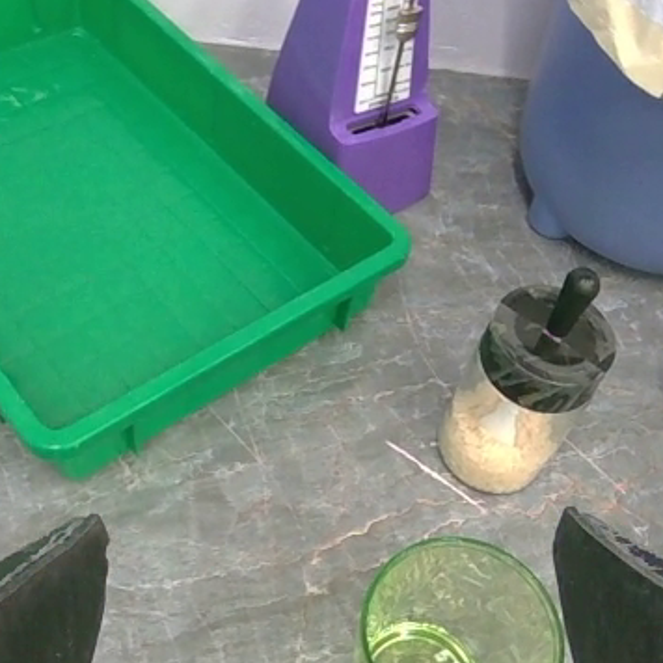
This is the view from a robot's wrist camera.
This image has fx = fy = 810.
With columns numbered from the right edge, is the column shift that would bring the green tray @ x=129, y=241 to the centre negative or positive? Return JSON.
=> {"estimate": "negative"}
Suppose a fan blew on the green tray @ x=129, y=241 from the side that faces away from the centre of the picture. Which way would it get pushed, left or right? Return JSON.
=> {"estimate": "right"}
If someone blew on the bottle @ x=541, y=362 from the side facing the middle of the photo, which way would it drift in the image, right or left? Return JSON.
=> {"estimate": "right"}
